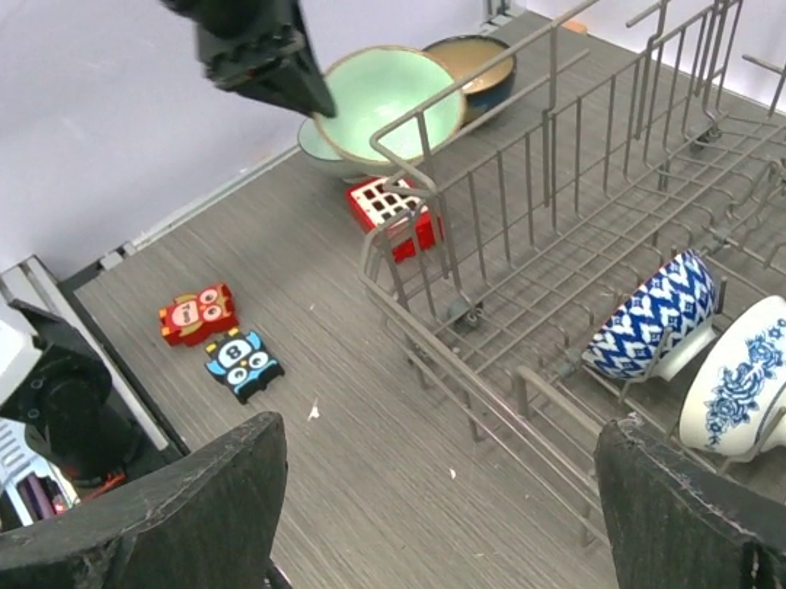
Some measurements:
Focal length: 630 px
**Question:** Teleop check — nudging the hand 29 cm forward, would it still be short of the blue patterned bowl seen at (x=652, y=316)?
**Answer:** no

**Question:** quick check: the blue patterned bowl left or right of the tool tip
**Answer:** The lateral correction needed for the blue patterned bowl is to the right.

